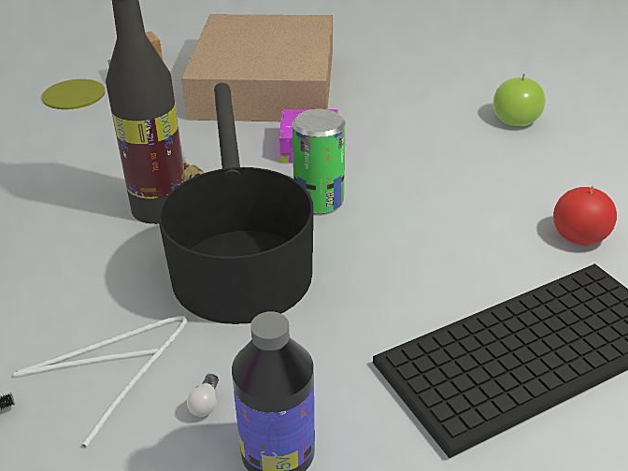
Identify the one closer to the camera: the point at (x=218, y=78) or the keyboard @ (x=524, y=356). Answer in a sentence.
It's the keyboard @ (x=524, y=356).

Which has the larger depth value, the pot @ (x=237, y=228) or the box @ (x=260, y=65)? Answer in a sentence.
The box is more distant.

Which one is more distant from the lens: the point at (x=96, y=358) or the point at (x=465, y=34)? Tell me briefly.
The point at (x=465, y=34), by depth.

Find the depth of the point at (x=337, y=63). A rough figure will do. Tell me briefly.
Estimated at 132 cm.

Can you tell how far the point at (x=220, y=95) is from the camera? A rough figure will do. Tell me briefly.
Looks like 97 cm.

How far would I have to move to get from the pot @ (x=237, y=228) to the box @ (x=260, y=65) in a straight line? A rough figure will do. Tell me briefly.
Best guess: 34 cm.

